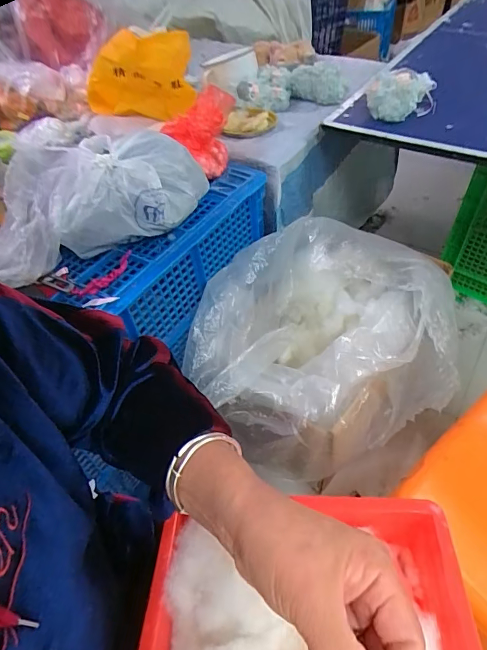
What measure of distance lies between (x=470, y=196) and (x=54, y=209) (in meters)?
1.036

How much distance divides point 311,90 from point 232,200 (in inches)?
15.96

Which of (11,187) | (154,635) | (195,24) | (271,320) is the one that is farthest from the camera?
(195,24)

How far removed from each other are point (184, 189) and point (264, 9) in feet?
3.435

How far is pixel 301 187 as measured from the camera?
0.897 metres

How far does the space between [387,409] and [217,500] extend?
0.574 meters

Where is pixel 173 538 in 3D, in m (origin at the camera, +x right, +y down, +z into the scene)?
(-0.061, 0.187, 0.358)

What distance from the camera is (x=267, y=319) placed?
2.715ft

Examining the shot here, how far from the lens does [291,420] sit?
2.254 feet

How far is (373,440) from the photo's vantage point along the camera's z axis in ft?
2.482

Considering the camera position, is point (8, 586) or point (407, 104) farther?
point (407, 104)

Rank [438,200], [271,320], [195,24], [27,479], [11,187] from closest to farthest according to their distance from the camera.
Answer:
[27,479] < [11,187] < [271,320] < [195,24] < [438,200]

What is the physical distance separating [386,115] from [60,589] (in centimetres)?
94.2

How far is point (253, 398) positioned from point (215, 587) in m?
0.389

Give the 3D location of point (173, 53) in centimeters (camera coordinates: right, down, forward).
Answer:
(-12.2, -47.5, 71.7)

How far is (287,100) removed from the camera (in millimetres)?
927

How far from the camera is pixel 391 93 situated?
0.811 metres

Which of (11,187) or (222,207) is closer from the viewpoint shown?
(11,187)

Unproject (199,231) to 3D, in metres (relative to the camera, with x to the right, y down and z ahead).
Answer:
(-0.073, -0.156, 0.687)

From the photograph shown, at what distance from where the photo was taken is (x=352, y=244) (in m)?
0.804

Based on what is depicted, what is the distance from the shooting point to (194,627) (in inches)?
12.96

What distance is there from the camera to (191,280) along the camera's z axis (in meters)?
0.712

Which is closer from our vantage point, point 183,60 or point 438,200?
point 183,60
